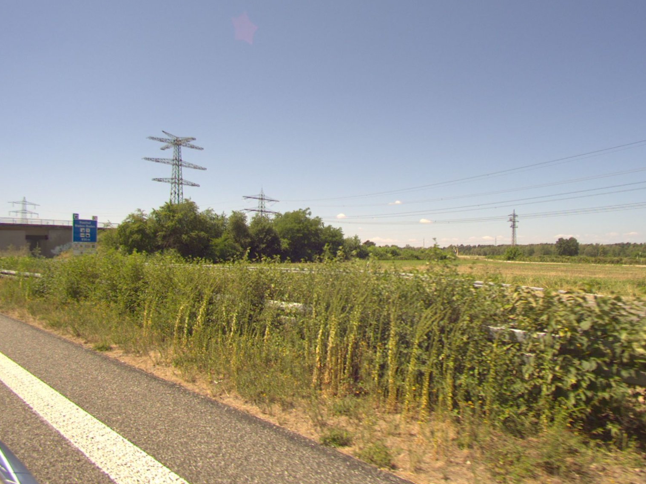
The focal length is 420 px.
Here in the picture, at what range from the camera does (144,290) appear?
792 centimetres

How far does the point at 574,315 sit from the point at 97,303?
933 centimetres

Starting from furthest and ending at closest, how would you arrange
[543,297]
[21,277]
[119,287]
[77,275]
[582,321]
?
[21,277], [77,275], [119,287], [543,297], [582,321]

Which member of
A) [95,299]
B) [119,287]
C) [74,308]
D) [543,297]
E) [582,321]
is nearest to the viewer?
[582,321]

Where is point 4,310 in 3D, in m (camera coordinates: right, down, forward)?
(-8.04, 1.70, 11.01)

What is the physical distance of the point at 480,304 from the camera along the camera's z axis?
149 inches

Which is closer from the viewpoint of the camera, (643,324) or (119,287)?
(643,324)

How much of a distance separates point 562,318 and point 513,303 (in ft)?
1.36

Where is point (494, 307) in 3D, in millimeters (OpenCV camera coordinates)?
(1429, 525, 3472)

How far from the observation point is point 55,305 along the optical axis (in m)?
11.0

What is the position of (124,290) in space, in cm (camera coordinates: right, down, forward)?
(-412, 97, 898)

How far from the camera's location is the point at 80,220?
71.3m

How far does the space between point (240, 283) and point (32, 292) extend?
389 inches

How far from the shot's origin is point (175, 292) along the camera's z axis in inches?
293

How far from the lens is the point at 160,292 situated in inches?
315

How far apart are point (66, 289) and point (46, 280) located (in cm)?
283

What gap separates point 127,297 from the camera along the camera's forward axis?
27.4 feet

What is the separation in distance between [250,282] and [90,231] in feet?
250

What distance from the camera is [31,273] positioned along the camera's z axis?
13.1 meters

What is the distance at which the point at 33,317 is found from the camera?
9676 millimetres

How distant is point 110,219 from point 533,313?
79814 mm

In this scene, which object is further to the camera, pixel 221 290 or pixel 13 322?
pixel 13 322
